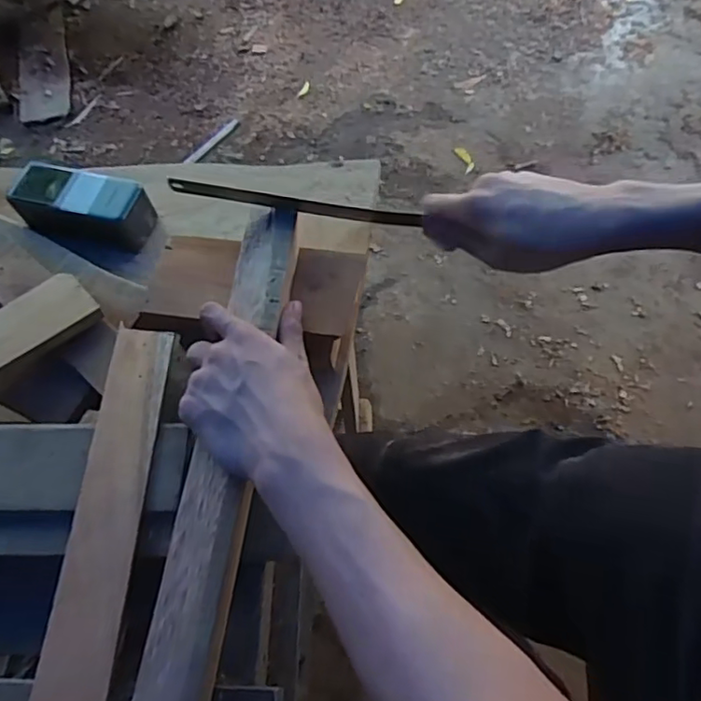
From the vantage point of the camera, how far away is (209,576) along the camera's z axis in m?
0.367

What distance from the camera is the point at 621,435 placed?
44.83 inches

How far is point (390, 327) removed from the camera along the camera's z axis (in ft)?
4.242

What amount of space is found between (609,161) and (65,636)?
5.123 feet

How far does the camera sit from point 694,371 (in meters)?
1.193

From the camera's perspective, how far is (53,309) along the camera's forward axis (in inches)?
20.01

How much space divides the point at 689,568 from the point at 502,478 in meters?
0.141

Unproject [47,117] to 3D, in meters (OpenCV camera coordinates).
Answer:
(-0.824, -0.633, 1.608)

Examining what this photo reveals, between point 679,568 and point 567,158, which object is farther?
point 567,158

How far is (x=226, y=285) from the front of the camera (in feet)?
1.668

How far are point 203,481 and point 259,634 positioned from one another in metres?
0.114

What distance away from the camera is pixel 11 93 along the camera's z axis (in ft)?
5.427

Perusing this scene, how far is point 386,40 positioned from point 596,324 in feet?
3.578

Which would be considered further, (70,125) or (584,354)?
(70,125)

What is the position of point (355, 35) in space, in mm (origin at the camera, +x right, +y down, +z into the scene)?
(14, -951, 1787)

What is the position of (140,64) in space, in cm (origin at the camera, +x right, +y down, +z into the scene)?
(-61.4, -83.4, 173.2)

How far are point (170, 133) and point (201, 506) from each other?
1403 millimetres

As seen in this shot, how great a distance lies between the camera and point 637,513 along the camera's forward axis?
16.80 inches

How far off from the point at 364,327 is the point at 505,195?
854mm

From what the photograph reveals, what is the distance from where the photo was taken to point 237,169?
63.6 centimetres

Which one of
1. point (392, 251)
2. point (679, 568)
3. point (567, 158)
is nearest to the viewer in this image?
point (679, 568)

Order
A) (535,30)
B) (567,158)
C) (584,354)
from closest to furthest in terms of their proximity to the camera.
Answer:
(584,354), (567,158), (535,30)

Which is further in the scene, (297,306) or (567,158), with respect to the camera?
(567,158)
